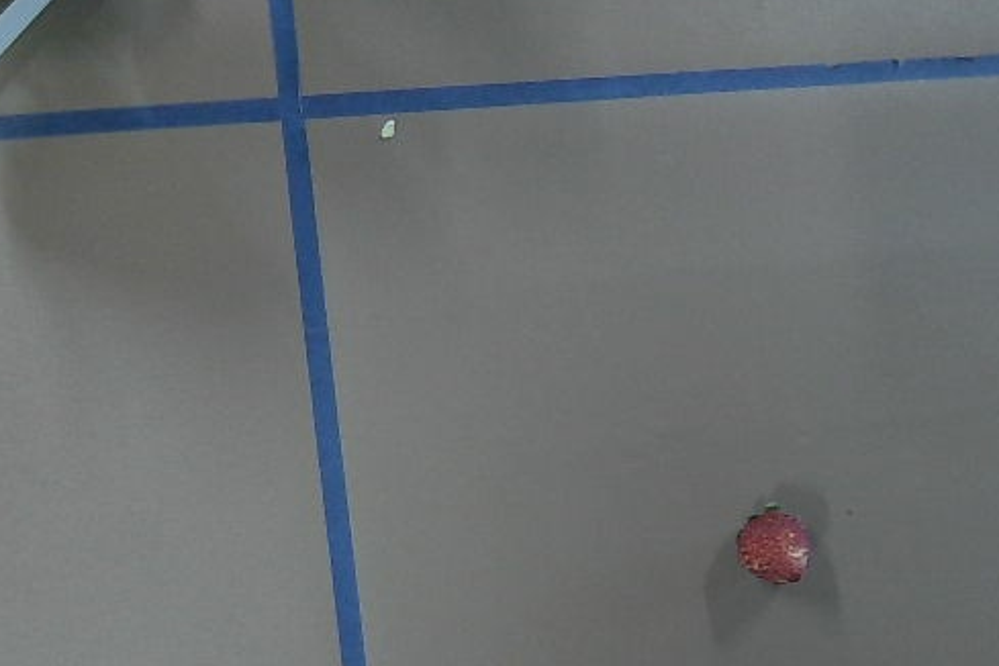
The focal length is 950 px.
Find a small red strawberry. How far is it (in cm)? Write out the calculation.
Pixel: (773, 542)
Edge pixels: (744, 525), (807, 567)
Apparent span = √((807 − 744)² + (567 − 525)²) = 76 px
True span ≈ 3.2 cm
Depth = focal length × true span / apparent span = 950 × 3.2 / 76 = 40.0 cm
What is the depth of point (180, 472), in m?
0.392
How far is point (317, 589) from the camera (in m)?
0.399
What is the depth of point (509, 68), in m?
0.406
